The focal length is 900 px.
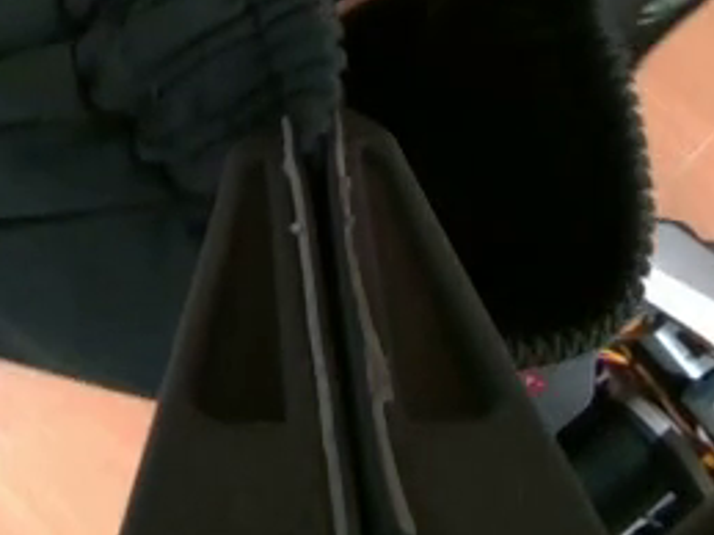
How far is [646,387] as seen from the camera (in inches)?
42.84

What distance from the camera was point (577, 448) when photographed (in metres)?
1.000

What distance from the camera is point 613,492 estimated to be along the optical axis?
0.986m

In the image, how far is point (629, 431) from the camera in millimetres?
1013

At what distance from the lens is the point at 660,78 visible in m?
1.234

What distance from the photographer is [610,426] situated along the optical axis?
1026 millimetres

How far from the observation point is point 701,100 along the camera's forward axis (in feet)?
4.065

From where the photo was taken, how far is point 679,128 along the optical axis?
48.68 inches

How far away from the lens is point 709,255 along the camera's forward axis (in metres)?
0.995
